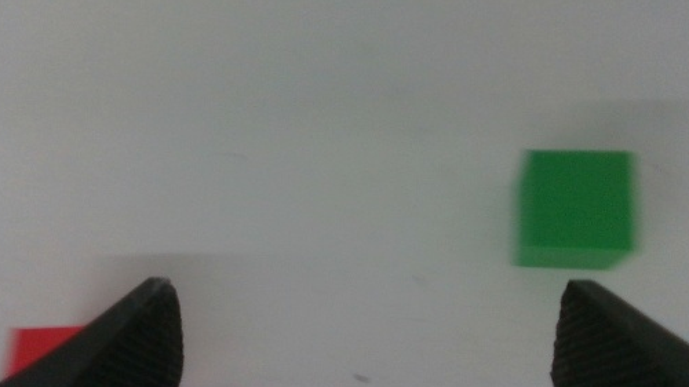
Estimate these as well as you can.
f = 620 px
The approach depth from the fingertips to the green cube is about 0.181 meters.
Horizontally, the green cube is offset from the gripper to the right.
